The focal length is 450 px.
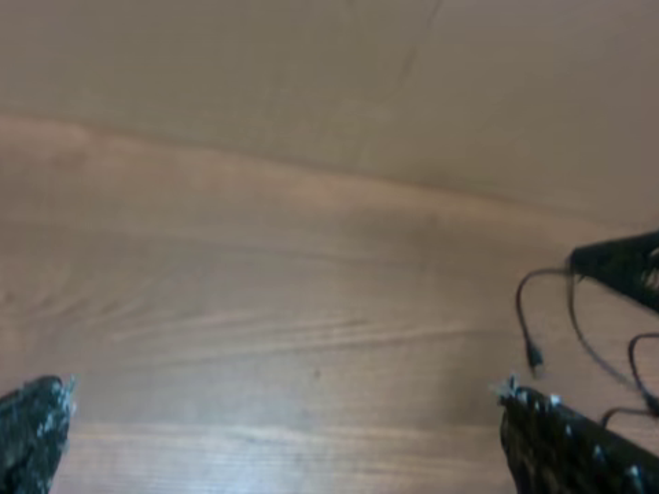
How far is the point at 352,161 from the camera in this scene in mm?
671

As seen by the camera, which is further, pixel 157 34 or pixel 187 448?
pixel 157 34

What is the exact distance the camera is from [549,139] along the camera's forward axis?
0.694 meters

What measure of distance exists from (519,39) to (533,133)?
0.539 feet

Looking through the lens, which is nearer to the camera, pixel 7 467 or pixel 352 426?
pixel 7 467

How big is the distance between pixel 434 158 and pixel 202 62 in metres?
0.363

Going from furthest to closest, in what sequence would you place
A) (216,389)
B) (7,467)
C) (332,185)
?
(332,185) → (216,389) → (7,467)

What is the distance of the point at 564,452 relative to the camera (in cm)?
7.9

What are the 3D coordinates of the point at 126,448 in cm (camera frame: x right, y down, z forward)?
(-17.1, 17.0, 36.0)

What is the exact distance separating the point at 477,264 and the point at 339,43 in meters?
0.359

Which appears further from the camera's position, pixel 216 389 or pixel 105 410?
pixel 216 389

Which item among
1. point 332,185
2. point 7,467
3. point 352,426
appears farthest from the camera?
point 332,185

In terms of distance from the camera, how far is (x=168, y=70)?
0.517 metres

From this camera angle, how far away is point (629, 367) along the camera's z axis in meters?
0.650

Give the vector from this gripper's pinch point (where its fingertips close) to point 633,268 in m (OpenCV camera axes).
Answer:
(0.204, -0.020, 0.208)

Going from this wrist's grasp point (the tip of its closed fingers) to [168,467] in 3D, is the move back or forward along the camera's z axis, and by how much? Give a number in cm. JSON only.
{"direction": "forward", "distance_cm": 26.9}

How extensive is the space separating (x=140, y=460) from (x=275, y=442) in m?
0.119

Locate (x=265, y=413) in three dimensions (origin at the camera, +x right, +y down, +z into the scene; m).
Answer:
(-0.062, 0.160, 0.422)

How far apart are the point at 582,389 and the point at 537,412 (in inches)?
23.54

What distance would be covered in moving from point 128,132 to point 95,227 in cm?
16.3

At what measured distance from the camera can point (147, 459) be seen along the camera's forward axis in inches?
14.23

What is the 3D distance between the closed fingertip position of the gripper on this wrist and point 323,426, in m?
0.370

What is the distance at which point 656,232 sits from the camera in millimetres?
296

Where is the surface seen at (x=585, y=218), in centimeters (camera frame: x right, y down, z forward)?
(46.2, -5.1, 84.9)

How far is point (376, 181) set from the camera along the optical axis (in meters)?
0.695

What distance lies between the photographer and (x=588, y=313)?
2.259ft

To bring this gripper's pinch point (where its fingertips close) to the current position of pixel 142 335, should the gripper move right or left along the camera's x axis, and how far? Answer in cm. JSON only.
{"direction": "left", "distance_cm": 17.4}
